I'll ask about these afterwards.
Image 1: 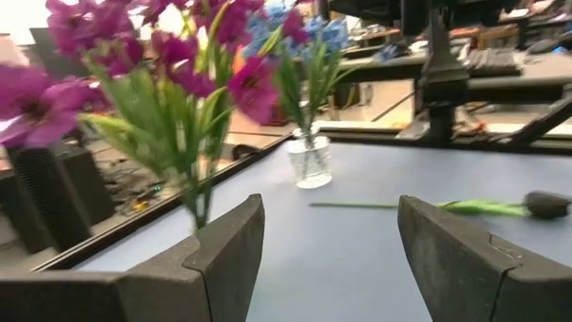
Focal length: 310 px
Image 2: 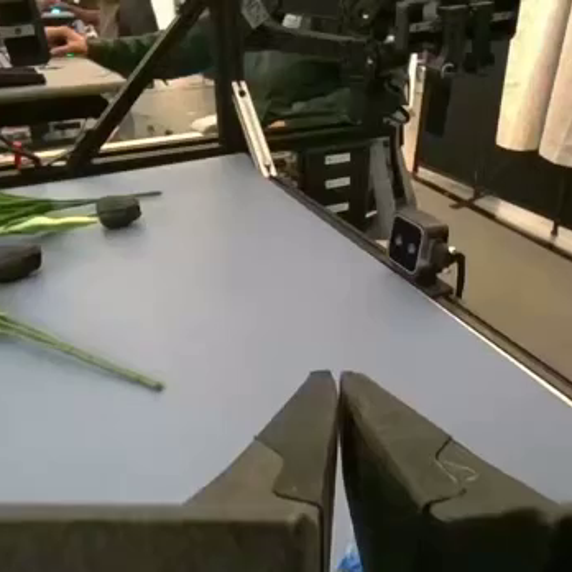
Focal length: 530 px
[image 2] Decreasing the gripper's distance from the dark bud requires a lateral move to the left.
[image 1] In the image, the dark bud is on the right.
